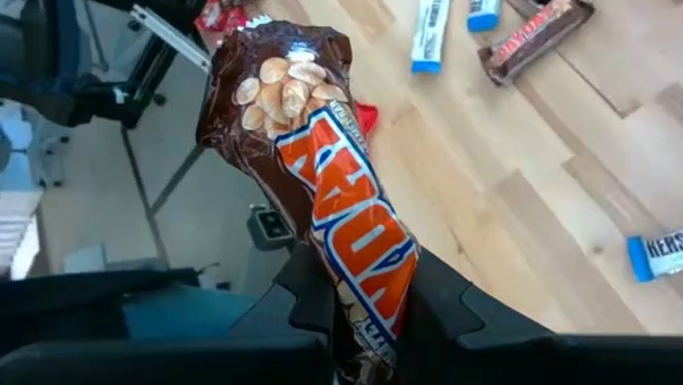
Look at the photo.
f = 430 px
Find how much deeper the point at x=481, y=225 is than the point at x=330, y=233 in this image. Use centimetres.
34 centimetres
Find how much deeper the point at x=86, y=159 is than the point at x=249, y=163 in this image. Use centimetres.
315 centimetres
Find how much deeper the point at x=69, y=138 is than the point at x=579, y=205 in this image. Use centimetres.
314 centimetres
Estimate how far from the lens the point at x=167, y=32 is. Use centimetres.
68 centimetres
